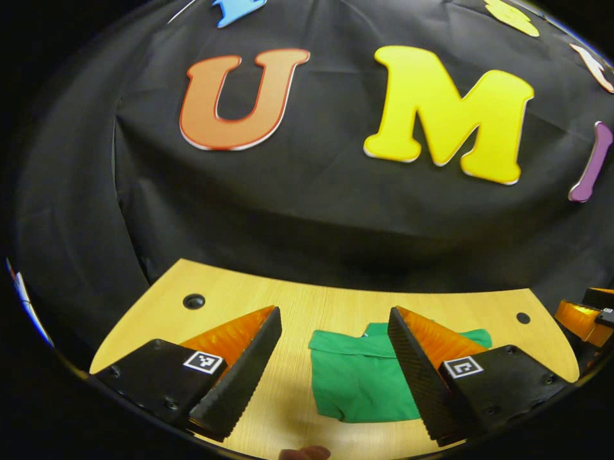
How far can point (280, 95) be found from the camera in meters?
0.31

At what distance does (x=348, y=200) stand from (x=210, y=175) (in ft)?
1.01

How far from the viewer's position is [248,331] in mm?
108

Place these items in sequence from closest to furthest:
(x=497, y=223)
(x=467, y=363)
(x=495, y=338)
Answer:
(x=467, y=363) → (x=495, y=338) → (x=497, y=223)

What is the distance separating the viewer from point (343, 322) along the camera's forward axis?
1.215 ft

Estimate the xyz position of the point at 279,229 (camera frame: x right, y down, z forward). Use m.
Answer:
(-0.061, -0.002, 0.442)

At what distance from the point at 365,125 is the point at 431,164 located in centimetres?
14.8

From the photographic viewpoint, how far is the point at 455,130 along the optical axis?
10.25 inches

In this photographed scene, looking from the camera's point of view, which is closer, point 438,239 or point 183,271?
point 438,239

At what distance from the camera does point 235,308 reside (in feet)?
1.29

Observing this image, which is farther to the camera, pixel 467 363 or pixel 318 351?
pixel 318 351

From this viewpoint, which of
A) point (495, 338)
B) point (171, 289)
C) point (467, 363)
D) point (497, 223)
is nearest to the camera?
point (467, 363)

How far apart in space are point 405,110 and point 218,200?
0.44 m

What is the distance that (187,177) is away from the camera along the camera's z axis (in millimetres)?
418

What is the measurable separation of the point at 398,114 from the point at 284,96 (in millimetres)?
214

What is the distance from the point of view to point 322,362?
0.28 m

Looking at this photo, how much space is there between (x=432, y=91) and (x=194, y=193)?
563mm

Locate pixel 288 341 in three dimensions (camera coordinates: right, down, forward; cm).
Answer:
(-4.2, 23.0, 32.5)

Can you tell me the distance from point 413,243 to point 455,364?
1.237ft

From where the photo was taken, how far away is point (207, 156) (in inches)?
15.23

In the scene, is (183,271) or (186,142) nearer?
(186,142)

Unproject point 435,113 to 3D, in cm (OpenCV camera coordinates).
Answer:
(21.8, -24.4, 25.7)

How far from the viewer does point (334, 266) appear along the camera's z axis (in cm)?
46.3
